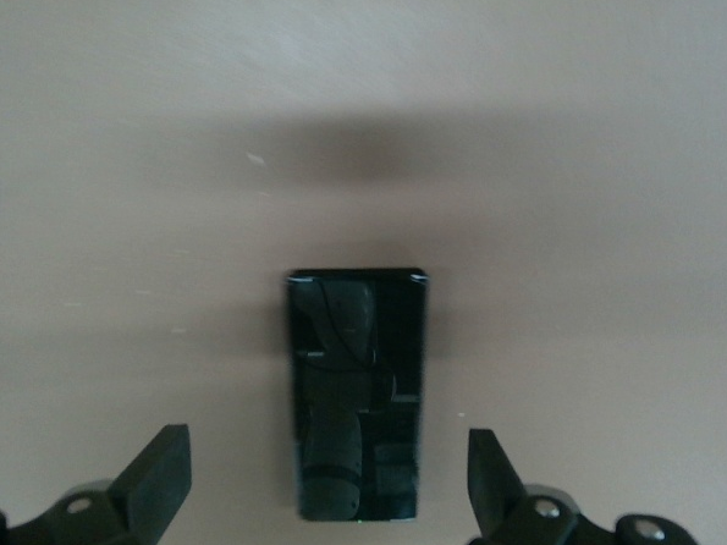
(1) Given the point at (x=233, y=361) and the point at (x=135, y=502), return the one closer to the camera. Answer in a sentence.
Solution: The nearer one is the point at (x=135, y=502).
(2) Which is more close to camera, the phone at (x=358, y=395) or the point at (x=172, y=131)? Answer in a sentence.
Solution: The point at (x=172, y=131) is in front.
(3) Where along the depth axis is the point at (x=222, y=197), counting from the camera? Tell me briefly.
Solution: About 228 mm.
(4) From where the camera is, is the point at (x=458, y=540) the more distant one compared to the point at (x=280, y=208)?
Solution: Yep
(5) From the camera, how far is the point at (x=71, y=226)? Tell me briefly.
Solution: 230 mm.
